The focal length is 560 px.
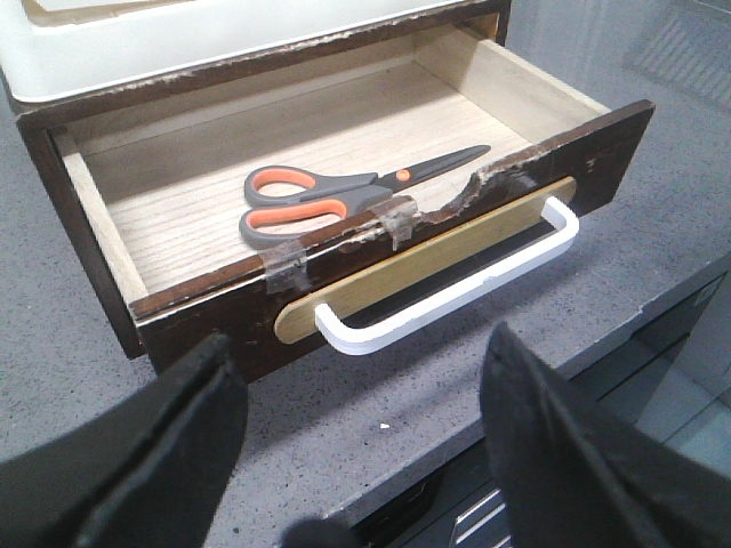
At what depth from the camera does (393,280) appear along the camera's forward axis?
0.287 metres

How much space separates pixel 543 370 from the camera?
0.314 ft

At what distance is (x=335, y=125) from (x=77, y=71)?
0.641 ft

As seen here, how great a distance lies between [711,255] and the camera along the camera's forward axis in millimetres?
498

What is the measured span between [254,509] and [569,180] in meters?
0.276

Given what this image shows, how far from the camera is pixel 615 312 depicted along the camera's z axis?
0.454m

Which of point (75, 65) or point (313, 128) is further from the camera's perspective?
point (313, 128)

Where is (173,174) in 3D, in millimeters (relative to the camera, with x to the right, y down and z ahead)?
(-136, -53, 396)

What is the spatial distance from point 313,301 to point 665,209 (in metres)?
0.422

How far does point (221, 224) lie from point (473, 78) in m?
0.239

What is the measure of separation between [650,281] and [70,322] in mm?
478

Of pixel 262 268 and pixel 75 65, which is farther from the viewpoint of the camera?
pixel 75 65

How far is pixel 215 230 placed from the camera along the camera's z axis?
357mm

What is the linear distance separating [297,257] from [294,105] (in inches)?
9.87

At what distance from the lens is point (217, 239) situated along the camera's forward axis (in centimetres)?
35.1

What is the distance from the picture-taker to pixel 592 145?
322 mm

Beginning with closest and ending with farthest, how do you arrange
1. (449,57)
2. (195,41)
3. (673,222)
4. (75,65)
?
(75,65) → (195,41) → (449,57) → (673,222)

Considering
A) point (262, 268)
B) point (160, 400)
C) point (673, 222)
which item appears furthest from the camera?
point (673, 222)

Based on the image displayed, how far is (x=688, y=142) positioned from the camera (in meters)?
0.624

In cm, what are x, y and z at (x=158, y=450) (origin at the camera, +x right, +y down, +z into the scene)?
(-2.9, 2.8, 7.9)

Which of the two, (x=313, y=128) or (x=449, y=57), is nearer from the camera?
(x=313, y=128)

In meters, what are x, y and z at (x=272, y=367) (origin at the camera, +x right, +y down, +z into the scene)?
(-0.048, 0.061, 0.287)

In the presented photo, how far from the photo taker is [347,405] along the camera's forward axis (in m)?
0.397
